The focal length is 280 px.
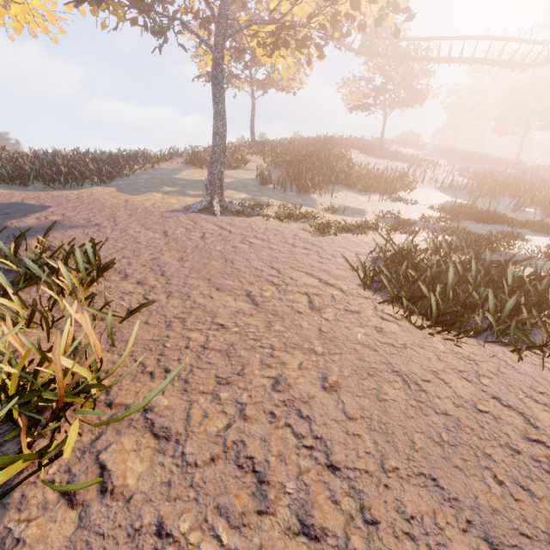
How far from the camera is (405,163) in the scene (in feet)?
94.1

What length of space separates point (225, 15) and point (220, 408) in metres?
14.5

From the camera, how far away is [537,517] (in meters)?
2.63

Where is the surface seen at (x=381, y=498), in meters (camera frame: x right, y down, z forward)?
(1.02, 2.13, 2.62)

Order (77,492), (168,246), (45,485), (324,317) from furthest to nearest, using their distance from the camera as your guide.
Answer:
(168,246)
(324,317)
(77,492)
(45,485)

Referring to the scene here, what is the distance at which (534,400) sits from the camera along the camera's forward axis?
150 inches

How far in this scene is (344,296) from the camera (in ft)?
19.9

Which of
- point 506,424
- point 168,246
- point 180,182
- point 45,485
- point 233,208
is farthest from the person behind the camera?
point 180,182

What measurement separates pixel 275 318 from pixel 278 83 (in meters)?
26.2

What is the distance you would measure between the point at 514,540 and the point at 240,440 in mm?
2633

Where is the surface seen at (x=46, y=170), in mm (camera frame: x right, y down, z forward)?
(-12426, -5686, 14977)

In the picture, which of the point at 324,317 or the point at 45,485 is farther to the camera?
the point at 324,317

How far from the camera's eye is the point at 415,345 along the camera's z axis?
467 cm

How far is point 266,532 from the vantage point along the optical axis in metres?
2.30

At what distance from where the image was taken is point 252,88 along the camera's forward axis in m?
25.6

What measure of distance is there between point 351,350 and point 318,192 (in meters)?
15.1

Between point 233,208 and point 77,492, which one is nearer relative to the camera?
point 77,492

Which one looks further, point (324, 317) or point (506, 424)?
point (324, 317)

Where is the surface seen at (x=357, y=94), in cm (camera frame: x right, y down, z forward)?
(846, -1845, 2805)

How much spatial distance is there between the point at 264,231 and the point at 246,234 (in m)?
0.79

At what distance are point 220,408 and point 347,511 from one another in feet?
5.19

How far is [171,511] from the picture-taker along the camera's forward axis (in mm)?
2318

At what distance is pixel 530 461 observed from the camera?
3.09 m
